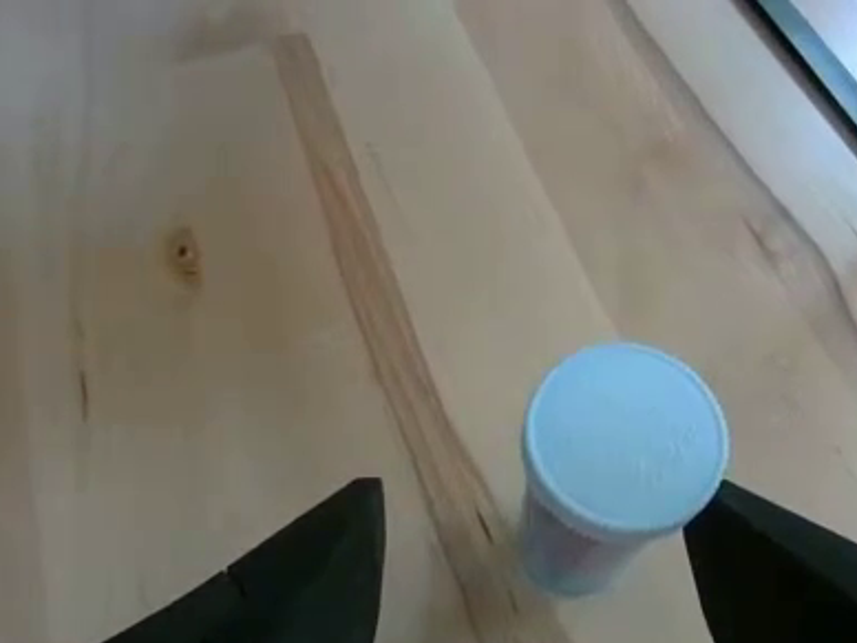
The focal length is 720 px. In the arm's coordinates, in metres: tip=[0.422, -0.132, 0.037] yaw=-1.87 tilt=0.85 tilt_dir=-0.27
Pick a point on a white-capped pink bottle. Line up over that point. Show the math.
White-capped pink bottle: at (621, 460)
Spot straight below the gripper: (551, 513)
Gap right in the picture ≈ 0.008 m
Gap up in the picture ≈ -0.001 m
Picture right, in the arm's axes = (cos(yaw), sin(yaw)) = (cos(-1.87), sin(-1.87)) = (-0.295, -0.956)
Picture up, in the arm's axes = (-sin(yaw), cos(yaw)) = (0.956, -0.295)
Move = gap right × picture right + gap up × picture up = 0.008 × (-0.295, -0.956) + (-0.001) × (0.956, -0.295) = (-0.003, -0.007) m
Goal = tip + move = (0.422, -0.132) + (-0.003, -0.007) = (0.419, -0.139) m
Length of the move = √((-0.003)² + (-0.007)²) = 0.008 m
Lined up already (within 0.02 m)? 0.008 < 0.02, so yes
